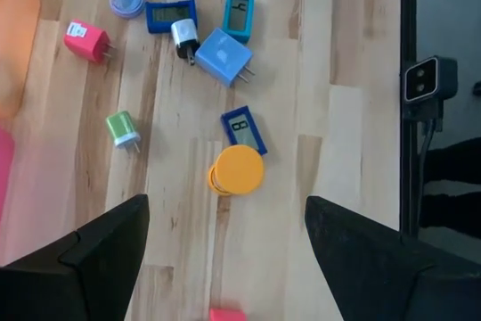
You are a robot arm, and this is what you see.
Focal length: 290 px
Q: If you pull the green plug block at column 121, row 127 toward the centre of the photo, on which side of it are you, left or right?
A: right
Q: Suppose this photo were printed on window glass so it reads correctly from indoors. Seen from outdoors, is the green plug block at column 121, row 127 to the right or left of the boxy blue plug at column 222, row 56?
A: right
